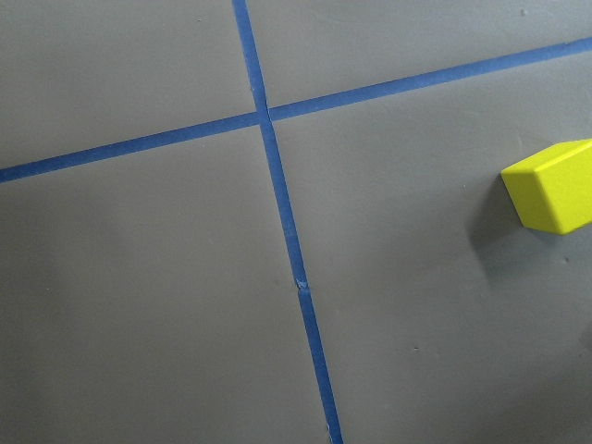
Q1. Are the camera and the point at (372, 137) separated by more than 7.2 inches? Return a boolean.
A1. True

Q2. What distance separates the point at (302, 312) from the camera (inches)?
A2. Roughly 13.3 inches

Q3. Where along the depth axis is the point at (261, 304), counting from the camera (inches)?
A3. Roughly 13.3 inches

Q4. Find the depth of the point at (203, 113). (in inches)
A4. Roughly 12.8 inches

